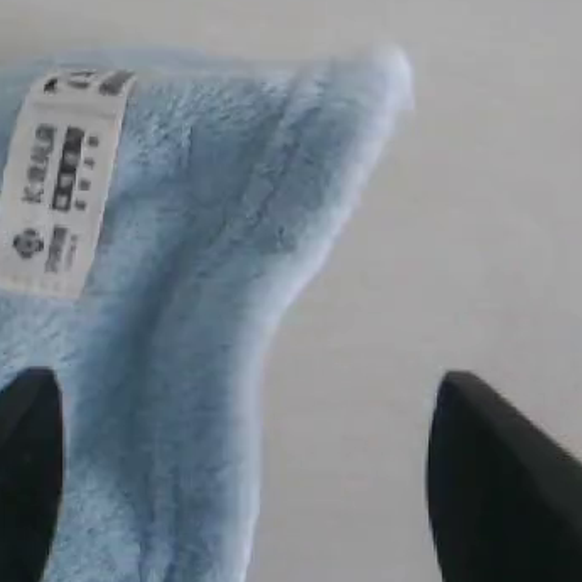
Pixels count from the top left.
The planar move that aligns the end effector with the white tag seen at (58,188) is 46 millimeters left and 7 millimeters up.
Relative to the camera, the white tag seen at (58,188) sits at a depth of 201 millimeters.
